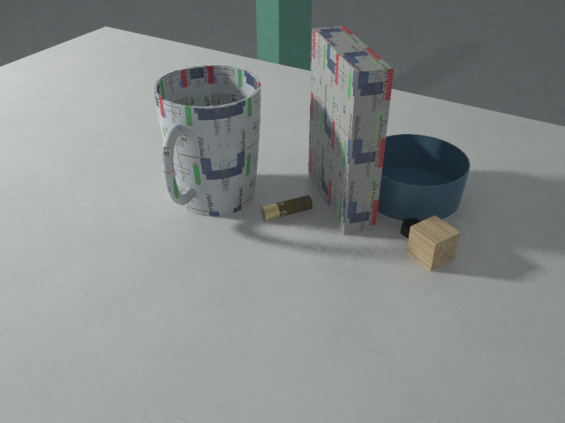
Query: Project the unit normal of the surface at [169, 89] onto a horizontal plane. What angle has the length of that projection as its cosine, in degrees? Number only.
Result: 2
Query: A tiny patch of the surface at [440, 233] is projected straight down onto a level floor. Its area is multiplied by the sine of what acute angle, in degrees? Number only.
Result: 90
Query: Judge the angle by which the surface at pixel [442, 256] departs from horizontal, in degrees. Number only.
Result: 90
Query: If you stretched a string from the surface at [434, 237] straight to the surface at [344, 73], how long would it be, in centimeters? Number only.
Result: 15.7
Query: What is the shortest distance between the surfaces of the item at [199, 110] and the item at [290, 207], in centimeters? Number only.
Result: 2.0
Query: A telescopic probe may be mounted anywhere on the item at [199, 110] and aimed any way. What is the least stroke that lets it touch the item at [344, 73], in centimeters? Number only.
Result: 5.4
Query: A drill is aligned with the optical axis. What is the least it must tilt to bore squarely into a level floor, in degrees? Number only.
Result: 55
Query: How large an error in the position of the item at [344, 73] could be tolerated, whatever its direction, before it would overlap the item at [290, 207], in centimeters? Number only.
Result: 1.6
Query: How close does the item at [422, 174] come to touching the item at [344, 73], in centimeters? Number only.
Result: 0.8
